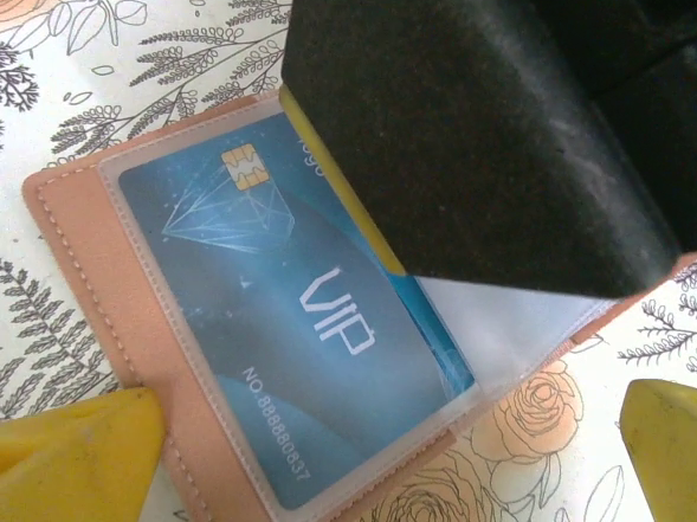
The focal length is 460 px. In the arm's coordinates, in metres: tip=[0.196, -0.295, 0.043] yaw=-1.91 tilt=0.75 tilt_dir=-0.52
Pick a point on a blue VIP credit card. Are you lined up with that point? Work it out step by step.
Blue VIP credit card: at (329, 353)
Spot straight below the gripper: (379, 402)
Offset right in the image ≈ -0.013 m
Offset up in the image ≈ 0.011 m
Image right, in the arm's axes = (cos(yaw), sin(yaw)) = (cos(-1.91), sin(-1.91)) = (-0.333, -0.943)
Image up, in the arm's axes = (-sin(yaw), cos(yaw)) = (0.943, -0.333)
Move = offset right * image right + offset up * image up = -0.013 * (-0.333, -0.943) + 0.011 * (0.943, -0.333) = (0.015, 0.009) m
Goal = tip + move = (0.196, -0.295) + (0.015, 0.009) = (0.211, -0.286) m
Distance to move = sqrt(0.015^2 + 0.009^2) = 0.017 m
Lined up (within 0.02 m)? 0.017 < 0.02, so yes
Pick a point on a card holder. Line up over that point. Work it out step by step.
Card holder: at (77, 214)
Spot straight below the gripper: (379, 402)
Offset right in the image ≈ -0.071 m
Offset up in the image ≈ 0.043 m
Image right, in the arm's axes = (cos(yaw), sin(yaw)) = (cos(-1.91), sin(-1.91)) = (-0.333, -0.943)
Image up, in the arm's axes = (-sin(yaw), cos(yaw)) = (0.943, -0.333)
Move = offset right * image right + offset up * image up = -0.071 * (-0.333, -0.943) + 0.043 * (0.943, -0.333) = (0.064, 0.053) m
Goal = tip + move = (0.196, -0.295) + (0.064, 0.053) = (0.260, -0.242) m
Distance to move = sqrt(0.064^2 + 0.053^2) = 0.083 m
Lined up to begin with (within 0.02 m)? 0.083 >= 0.02, so no
